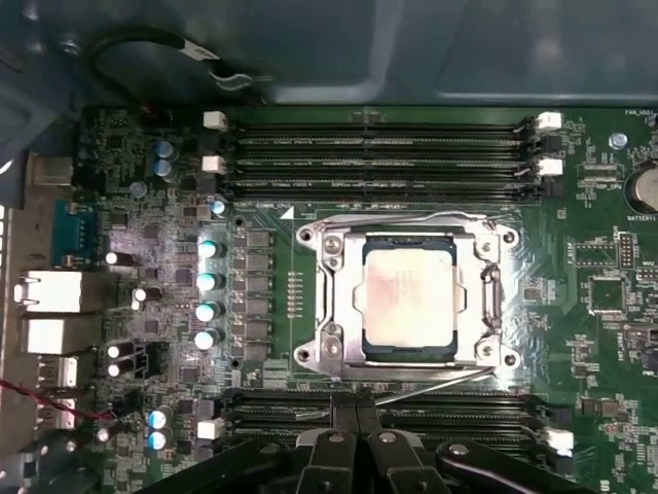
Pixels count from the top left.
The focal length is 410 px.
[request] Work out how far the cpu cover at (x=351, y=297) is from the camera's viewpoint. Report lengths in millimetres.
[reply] 183 millimetres
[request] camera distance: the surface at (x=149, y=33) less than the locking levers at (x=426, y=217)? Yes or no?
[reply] yes
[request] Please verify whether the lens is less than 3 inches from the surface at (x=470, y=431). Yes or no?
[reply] no
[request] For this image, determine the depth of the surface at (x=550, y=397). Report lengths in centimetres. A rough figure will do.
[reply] 18 centimetres
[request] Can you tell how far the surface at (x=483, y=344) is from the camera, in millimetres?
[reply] 180 millimetres
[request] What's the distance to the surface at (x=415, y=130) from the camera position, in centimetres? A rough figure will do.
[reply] 19 centimetres
